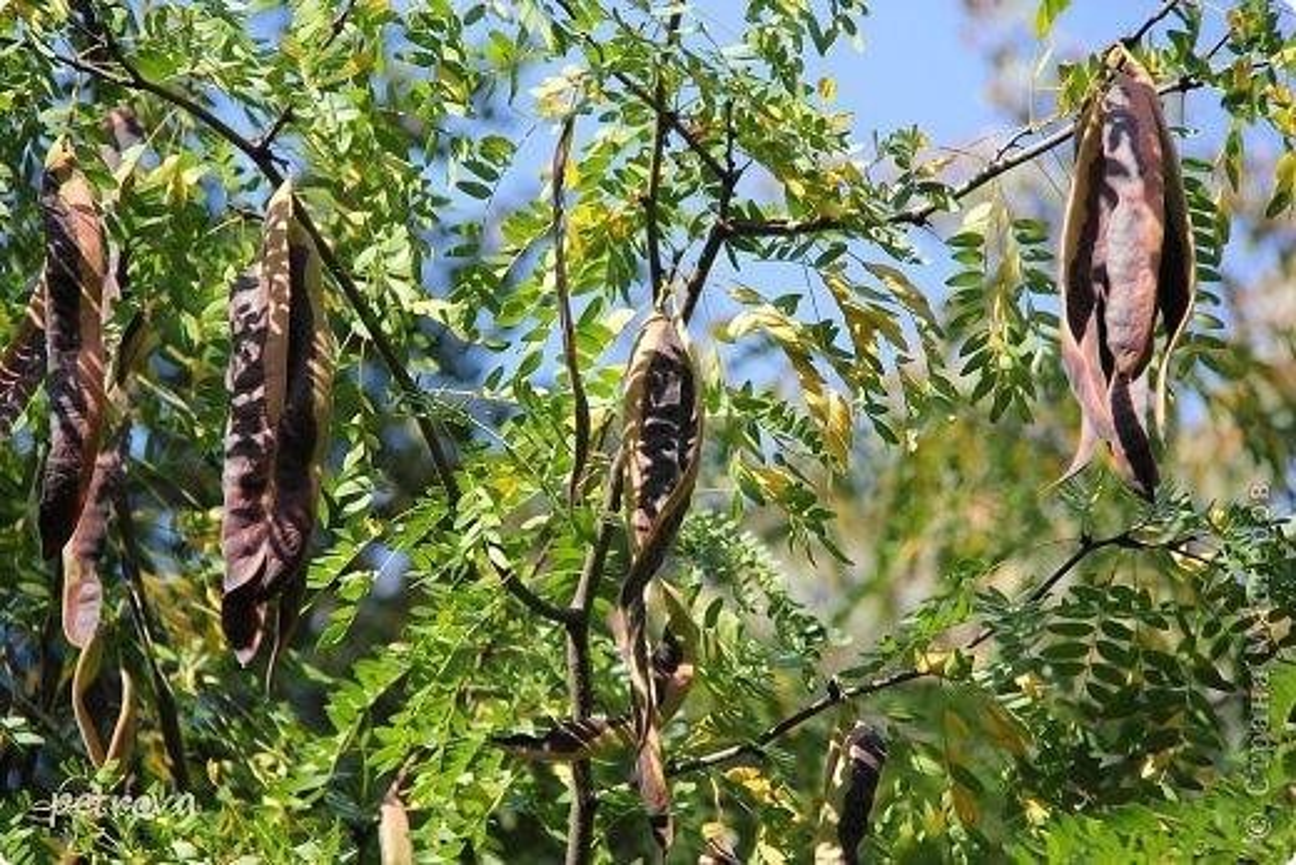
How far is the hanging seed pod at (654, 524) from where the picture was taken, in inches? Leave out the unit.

61.4

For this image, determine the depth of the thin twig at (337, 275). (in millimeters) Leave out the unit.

1723

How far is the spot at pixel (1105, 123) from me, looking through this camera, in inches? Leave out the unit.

62.1

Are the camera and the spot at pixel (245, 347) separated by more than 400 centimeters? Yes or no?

no

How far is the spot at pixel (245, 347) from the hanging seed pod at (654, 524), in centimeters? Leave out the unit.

20.9

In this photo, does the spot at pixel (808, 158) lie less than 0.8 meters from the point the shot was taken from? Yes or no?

no

